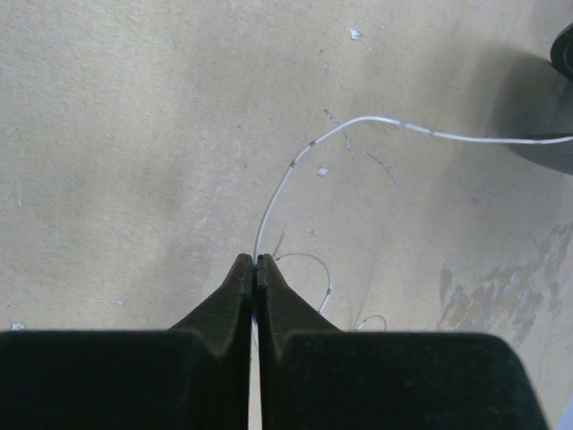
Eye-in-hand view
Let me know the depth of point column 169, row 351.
0.032 meters
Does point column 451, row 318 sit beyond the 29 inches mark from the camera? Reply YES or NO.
NO
